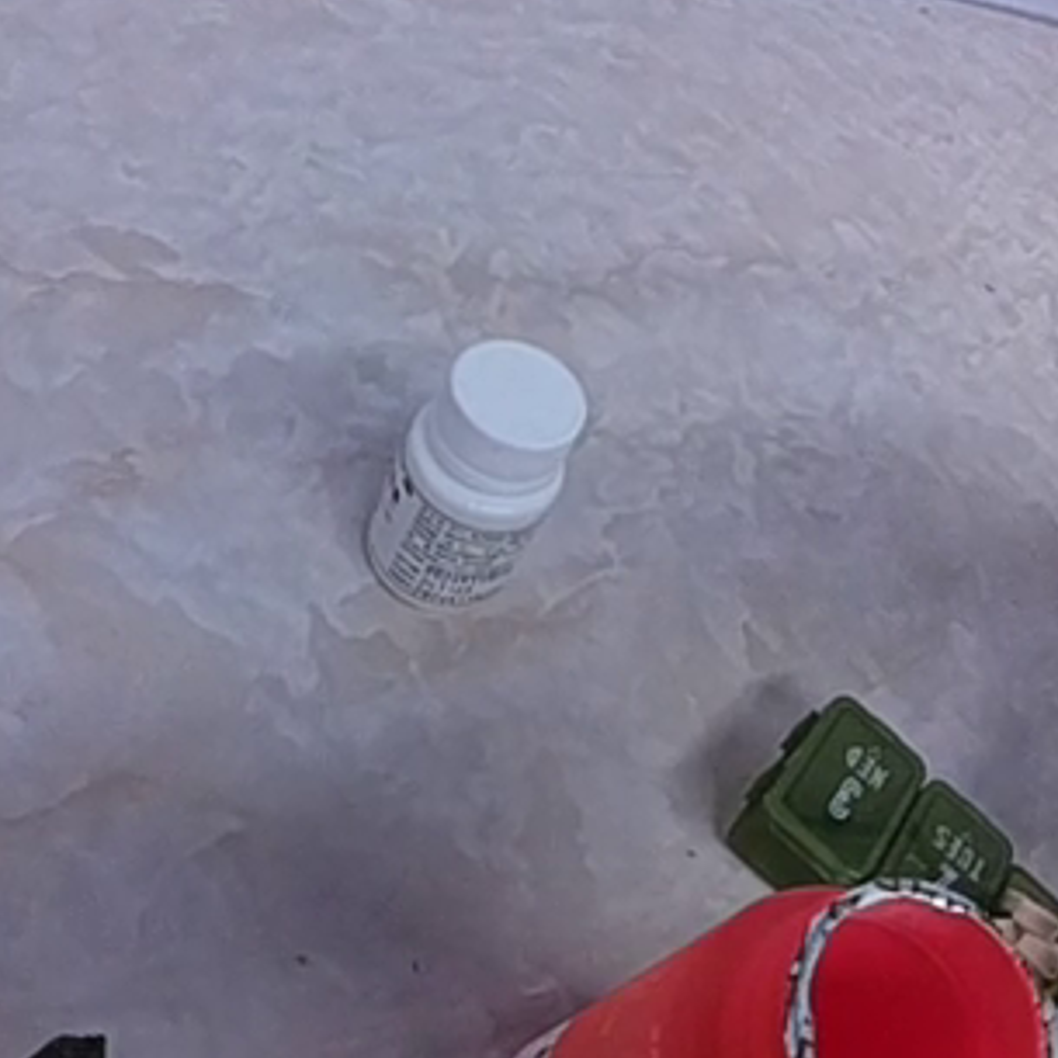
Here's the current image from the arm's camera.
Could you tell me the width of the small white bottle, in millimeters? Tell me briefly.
About 32 mm, judging by the image.
